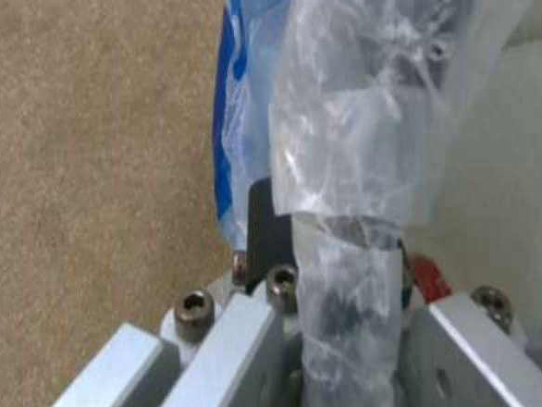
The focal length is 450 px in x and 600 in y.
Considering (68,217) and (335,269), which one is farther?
(68,217)

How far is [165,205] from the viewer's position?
0.40 meters

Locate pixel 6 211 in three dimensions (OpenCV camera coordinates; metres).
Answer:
(-0.207, 0.004, 0.349)

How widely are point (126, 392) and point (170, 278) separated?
1.043 ft

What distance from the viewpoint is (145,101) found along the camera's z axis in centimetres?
40.9

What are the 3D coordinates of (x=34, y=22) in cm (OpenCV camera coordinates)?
(-20.7, -11.9, 38.6)

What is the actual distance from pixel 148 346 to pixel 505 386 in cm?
6.1

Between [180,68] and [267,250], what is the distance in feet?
1.10

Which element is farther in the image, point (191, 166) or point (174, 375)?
point (191, 166)

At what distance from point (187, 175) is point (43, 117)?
4.93 inches

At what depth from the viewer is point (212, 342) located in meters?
0.08

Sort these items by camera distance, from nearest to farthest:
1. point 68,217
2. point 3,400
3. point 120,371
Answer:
point 120,371 < point 3,400 < point 68,217

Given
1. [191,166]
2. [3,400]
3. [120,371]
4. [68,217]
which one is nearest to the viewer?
[120,371]

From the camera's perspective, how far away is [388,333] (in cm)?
9.3

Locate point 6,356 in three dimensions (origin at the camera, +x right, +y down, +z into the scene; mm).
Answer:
(-194, 84, 331)

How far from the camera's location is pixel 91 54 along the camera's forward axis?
0.40 m

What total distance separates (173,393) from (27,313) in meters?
0.32

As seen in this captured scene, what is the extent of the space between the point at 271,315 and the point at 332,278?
14 mm

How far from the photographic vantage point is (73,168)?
0.37 metres

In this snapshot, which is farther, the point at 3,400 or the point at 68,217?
the point at 68,217

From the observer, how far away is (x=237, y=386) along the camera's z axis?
0.248ft

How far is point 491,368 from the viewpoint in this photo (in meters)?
0.08

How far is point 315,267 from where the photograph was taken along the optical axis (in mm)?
94
